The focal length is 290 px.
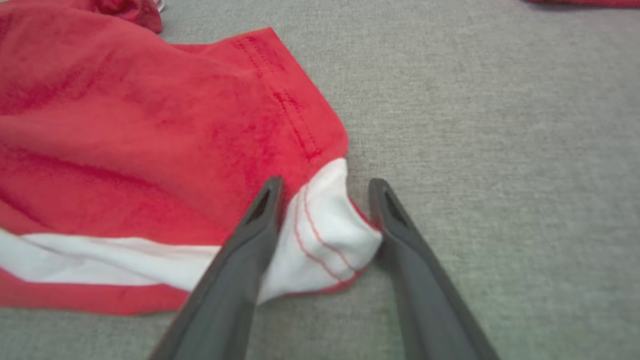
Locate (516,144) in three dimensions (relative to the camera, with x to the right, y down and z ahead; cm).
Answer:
(7.2, -1.3, 10.2)

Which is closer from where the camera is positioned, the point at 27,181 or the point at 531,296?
the point at 531,296

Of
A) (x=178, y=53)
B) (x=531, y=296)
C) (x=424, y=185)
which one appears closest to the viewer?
(x=531, y=296)

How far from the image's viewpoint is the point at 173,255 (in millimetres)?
93

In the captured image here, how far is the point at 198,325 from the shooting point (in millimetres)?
59

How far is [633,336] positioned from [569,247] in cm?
2.6

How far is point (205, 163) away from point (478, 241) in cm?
9.7

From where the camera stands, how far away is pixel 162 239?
0.328ft

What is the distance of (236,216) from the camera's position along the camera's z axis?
0.323ft

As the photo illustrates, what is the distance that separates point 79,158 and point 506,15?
0.21m

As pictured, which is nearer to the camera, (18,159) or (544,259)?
(544,259)

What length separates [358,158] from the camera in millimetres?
108

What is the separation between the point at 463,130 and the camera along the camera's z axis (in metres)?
0.11

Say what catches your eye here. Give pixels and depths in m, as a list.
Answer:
- garment (103,108): 0.127 m

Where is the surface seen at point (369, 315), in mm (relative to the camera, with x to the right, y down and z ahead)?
(14, 38, 81)

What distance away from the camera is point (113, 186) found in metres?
0.11

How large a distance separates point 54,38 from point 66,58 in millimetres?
17

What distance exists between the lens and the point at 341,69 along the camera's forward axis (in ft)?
0.45
